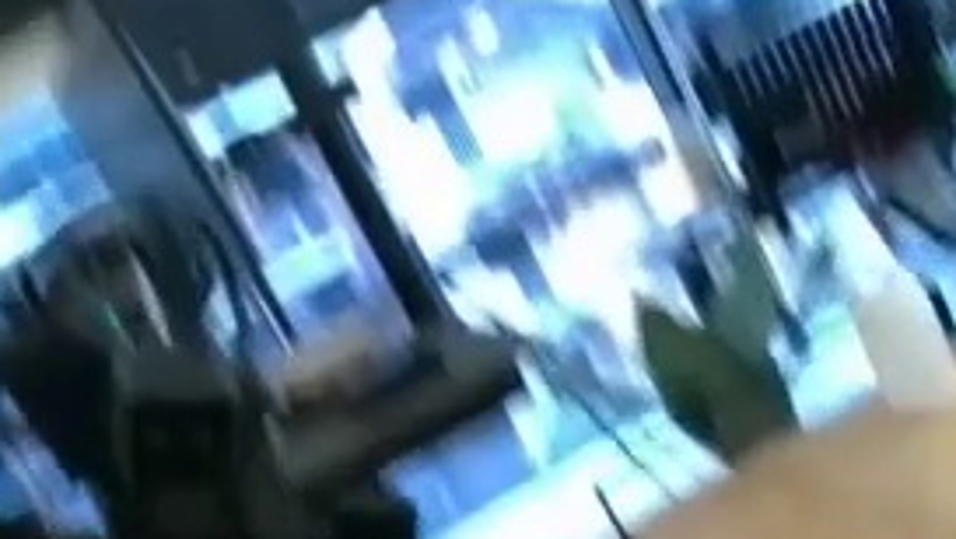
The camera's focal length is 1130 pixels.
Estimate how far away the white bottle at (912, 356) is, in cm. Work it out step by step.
Real size: about 6.7 cm
Endpoints: (882, 267), (930, 409)
Apparent size = sqrt((930 - 882)^2 + (409 - 267)^2) = 150 px
Distance = focal length * real size / apparent size = 1130 * 6.7 / 150 = 50.5 cm
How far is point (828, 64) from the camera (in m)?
3.037
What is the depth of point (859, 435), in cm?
51.3
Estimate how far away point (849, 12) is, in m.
3.007
